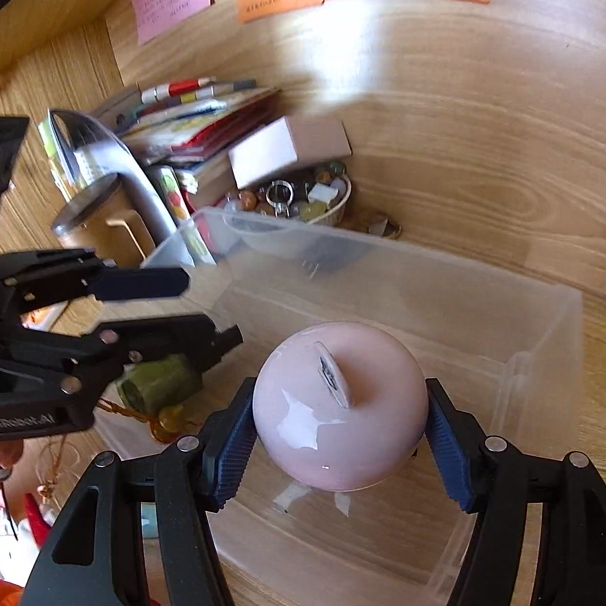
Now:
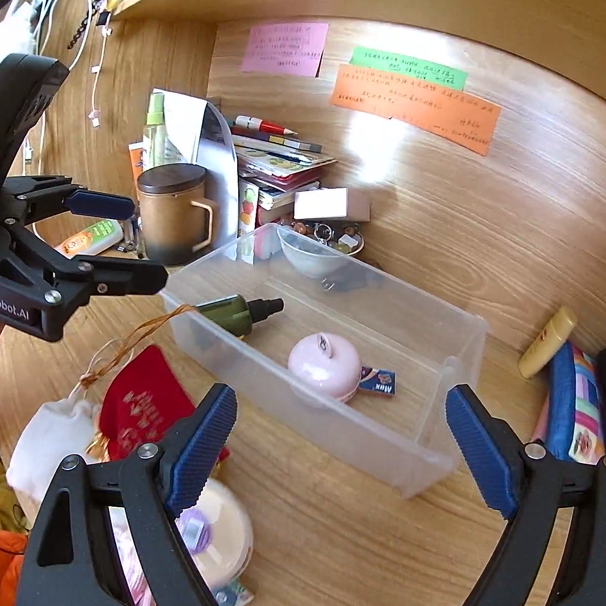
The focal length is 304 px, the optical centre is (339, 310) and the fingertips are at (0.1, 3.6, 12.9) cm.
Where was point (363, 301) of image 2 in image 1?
[363, 283]
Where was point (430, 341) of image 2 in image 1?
[480, 329]
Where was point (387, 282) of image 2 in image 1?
[386, 253]
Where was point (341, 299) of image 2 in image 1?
[334, 284]
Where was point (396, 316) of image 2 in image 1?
[418, 300]
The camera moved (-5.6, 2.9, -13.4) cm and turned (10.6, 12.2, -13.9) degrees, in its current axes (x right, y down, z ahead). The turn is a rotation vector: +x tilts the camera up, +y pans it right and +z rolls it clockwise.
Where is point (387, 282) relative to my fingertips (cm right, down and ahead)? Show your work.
Match in image 1: (386, 253)
Lens distortion: small
Without the rotation = (386, 253) rotated by (-10.6, -12.2, 13.9) degrees = (326, 315)
Disparity in x = 326 - 387 = -61 px
Pixels from centre = 326 - 339 = -13 px
Depth = (focal length * move right - pixels from centre * move ahead) / disparity = (304 * (-5.6) - (-13) * (-13.4)) / (-61) = (-1702.4 - 174.2) / (-61) = -1876.6 / (-61) = 30.8 cm
Right of the camera = (x - centre x) * depth / focal length = (387 - 339) * 30.8 / 304 = 4.9 cm
Down from the camera = (y - centre y) * depth / focal length = (282 - 310) * 30.8 / 304 = -2.8 cm
From the fingertips = (right, down, depth) - fingertips = (4.9, -2.8, 30.8) - (0.1, 3.6, 12.9) = (4.8, -6.4, 17.9) cm
Is that point where the fingertips would close? no
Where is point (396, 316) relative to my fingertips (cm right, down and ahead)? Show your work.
Match in image 1: (418, 300)
Lens distortion: small
Without the rotation = (418, 300) rotated by (-10.6, -12.2, 13.9) degrees = (346, 367)
Disparity in y = 367 - 316 = 51 px
Pixels from centre = 367 - 310 = 57 px
Depth = (focal length * move down - pixels from centre * move ahead) / disparity = (304 * 2.9 - 57 * (-13.4)) / 51 = (881.6 - (-763.8)) / 51 = 1645.4 / 51 = 32.3 cm
Right of the camera = (x - centre x) * depth / focal length = (396 - 339) * 32.3 / 304 = 6.1 cm
Down from the camera = (y - centre y) * depth / focal length = (316 - 310) * 32.3 / 304 = 0.6 cm
From the fingertips = (right, down, depth) - fingertips = (6.1, 0.6, 32.3) - (0.1, 3.6, 12.9) = (6.0, -3.0, 19.4) cm
Is that point where the fingertips would close? no
